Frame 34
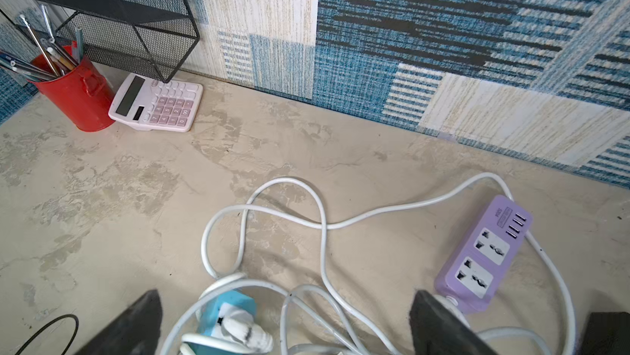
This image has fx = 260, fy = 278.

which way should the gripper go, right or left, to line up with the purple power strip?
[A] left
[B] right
B
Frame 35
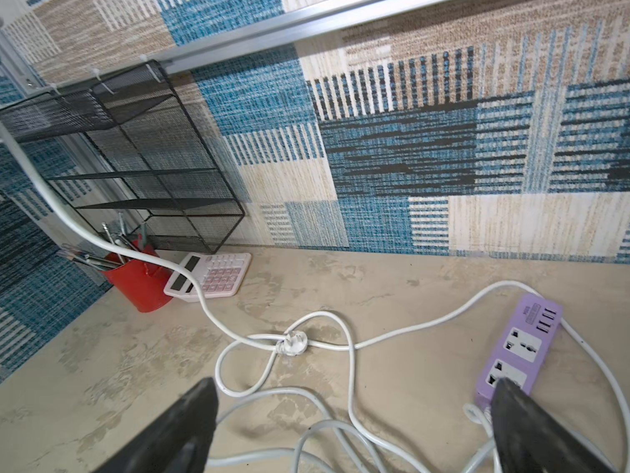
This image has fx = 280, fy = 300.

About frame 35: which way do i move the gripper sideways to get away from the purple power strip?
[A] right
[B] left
B
